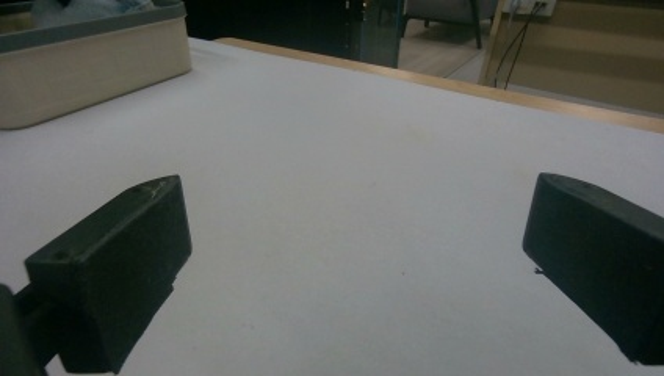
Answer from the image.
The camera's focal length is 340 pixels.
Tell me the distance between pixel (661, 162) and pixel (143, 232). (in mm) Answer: It comes to 394 mm.
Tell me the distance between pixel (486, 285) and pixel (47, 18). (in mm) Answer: It comes to 575 mm.
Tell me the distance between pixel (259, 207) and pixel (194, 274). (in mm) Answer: It comes to 69 mm.
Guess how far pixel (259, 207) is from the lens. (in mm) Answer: Roughly 254 mm.
